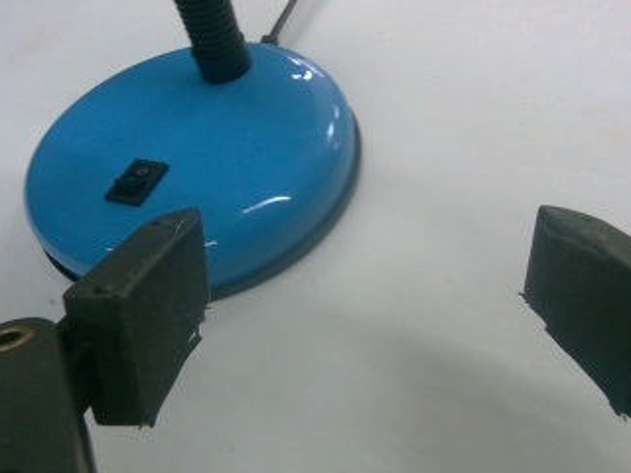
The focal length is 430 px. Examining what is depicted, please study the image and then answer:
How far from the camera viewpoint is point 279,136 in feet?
0.554

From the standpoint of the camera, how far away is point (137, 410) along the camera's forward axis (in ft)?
0.232

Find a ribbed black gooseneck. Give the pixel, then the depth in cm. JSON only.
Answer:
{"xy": [211, 38], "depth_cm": 18.1}

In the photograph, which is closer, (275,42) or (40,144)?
(40,144)

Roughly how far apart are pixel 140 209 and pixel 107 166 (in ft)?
0.102

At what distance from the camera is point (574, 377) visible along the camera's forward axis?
0.402 ft

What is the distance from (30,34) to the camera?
30.5 cm

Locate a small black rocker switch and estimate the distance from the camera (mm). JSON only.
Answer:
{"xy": [135, 184], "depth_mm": 161}

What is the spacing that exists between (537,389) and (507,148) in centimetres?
10.2

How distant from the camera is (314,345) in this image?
0.462 ft

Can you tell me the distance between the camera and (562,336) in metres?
0.084

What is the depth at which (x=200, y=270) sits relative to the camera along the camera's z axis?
9.2cm

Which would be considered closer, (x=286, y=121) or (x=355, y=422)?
(x=355, y=422)

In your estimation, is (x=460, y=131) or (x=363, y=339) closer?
(x=363, y=339)

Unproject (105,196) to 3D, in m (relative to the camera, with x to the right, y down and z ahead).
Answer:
(-0.076, -0.015, 0.160)

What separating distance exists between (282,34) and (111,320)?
0.775 ft

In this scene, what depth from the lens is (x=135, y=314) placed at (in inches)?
2.73

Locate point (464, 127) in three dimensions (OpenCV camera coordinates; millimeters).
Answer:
(68, -50, 191)

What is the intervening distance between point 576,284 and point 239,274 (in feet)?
0.347
